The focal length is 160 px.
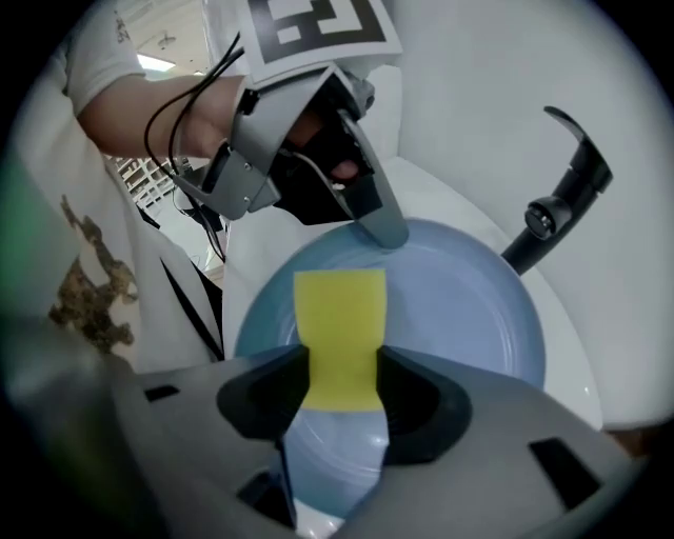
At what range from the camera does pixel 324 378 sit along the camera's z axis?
0.094 meters

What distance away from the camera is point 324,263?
132 mm

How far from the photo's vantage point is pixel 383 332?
9.5 cm

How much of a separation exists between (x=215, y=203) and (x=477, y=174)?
0.384m

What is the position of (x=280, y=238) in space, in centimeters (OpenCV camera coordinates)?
(-8.8, -4.3, 22.1)

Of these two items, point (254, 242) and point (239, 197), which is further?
point (254, 242)

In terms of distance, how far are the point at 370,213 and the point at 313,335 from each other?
0.085 m

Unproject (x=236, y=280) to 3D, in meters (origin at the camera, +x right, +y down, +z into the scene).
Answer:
(-0.142, 0.017, 0.193)

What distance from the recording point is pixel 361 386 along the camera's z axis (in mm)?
91

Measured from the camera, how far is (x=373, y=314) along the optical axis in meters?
0.096

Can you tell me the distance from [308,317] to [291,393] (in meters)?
0.045

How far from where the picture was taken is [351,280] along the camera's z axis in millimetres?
98

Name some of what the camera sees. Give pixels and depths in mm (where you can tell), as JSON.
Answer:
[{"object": "light blue plate", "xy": [454, 317], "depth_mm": 112}, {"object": "black faucet", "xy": [558, 200]}, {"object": "yellow scrubber", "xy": [339, 326], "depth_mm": 96}]

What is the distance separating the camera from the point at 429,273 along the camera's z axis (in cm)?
12.6

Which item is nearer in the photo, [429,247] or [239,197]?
[239,197]

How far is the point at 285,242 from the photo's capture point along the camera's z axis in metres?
0.214

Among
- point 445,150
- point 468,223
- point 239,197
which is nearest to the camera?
point 239,197

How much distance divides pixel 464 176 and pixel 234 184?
1.227 feet
